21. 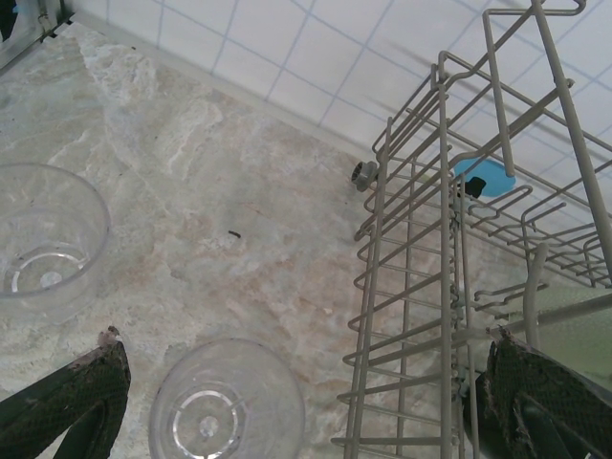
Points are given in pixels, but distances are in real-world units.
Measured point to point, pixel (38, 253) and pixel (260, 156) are 224 millimeters apart.
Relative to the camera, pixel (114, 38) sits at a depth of 412 millimeters.
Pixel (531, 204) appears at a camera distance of 523 millimeters.
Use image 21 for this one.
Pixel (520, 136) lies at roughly 449 millimeters from the camera.
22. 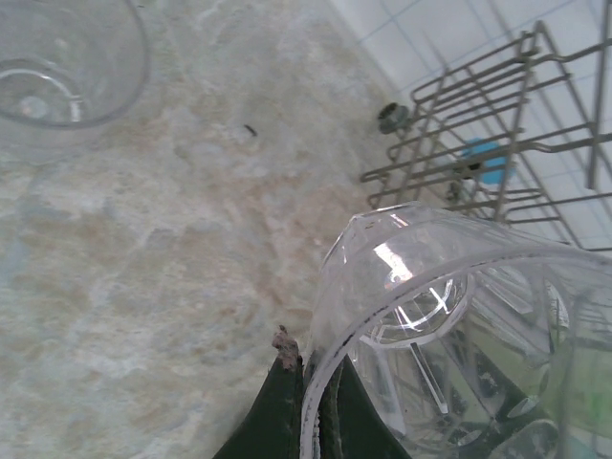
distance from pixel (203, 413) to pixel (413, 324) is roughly 171 millimeters
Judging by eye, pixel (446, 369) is 173 millimeters from the camera.
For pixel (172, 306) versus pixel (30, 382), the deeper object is pixel (172, 306).
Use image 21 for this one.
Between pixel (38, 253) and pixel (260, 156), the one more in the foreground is pixel (38, 253).
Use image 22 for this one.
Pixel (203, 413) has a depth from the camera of 258 millimeters.
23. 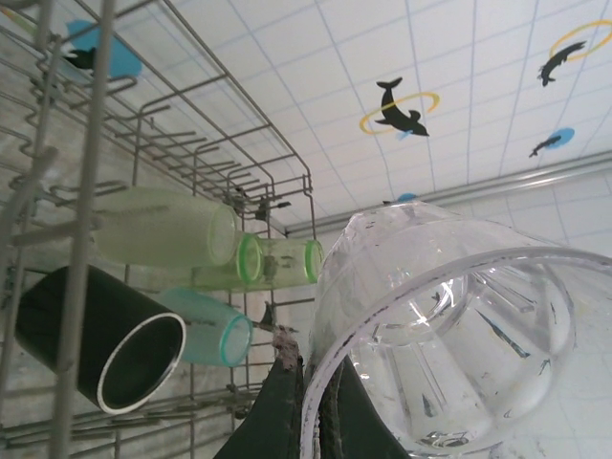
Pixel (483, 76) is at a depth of 540 millimeters.
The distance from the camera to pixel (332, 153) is 689 millimeters.
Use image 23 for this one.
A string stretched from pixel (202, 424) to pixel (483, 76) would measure 626 millimeters.
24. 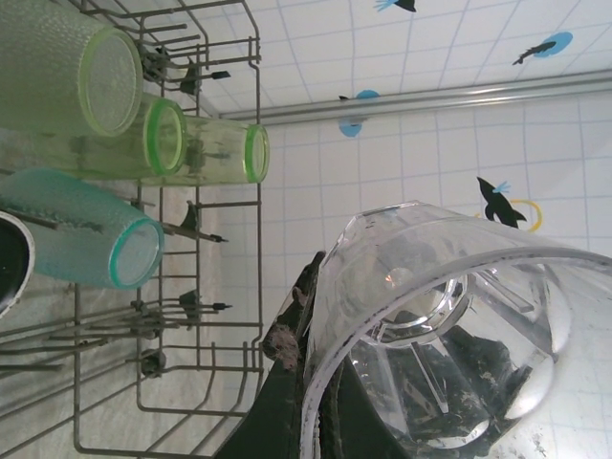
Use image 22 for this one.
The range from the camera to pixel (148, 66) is 265 millimeters.
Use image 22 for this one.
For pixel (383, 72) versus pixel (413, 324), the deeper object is pixel (383, 72).
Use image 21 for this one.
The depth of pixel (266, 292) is 338 millimeters.
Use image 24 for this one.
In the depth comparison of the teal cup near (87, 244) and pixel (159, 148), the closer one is the teal cup near (87, 244).
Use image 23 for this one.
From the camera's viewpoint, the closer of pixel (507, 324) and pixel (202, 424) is pixel (507, 324).
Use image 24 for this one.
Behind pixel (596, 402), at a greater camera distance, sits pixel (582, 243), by 587 millimeters.
